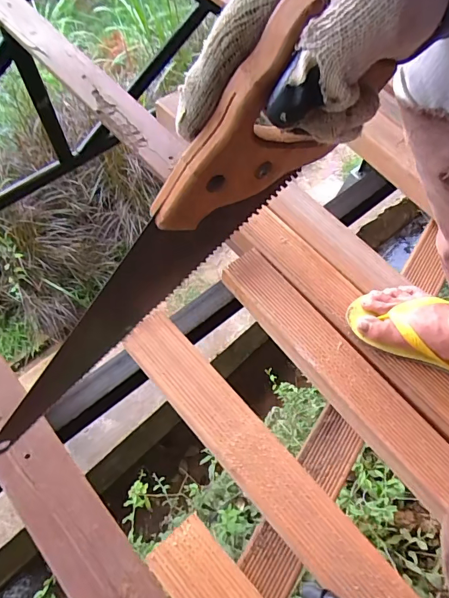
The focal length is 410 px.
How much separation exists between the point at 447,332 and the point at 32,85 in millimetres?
1539

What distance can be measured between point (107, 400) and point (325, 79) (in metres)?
0.68

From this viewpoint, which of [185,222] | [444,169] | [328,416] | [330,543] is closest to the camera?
[185,222]

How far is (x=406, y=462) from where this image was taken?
20.03 inches

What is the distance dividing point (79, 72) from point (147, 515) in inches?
80.20

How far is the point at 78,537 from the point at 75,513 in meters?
0.03

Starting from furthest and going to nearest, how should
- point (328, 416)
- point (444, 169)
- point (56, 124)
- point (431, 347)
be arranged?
point (56, 124) > point (328, 416) > point (431, 347) > point (444, 169)

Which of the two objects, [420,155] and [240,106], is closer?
[240,106]

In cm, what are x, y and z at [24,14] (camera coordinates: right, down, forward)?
(-54.1, -77.0, 116.1)

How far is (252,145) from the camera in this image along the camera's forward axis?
0.24 m

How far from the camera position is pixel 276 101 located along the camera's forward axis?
0.21 meters

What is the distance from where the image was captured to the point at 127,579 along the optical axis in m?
0.52

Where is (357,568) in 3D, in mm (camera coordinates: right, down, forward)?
(147, 298, 443)

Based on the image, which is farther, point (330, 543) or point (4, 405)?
point (4, 405)

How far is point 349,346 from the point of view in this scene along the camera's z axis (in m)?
0.57

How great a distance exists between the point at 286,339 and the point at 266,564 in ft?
0.93

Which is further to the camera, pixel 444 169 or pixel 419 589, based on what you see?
pixel 419 589

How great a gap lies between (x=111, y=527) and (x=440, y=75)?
61.5 cm

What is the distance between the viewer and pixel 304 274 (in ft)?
2.09

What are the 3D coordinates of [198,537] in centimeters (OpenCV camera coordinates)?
(-2.9, 27.2, 46.2)

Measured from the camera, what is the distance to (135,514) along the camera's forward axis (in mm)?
2124

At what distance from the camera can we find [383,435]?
20.60 inches

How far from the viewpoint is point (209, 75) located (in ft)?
0.73
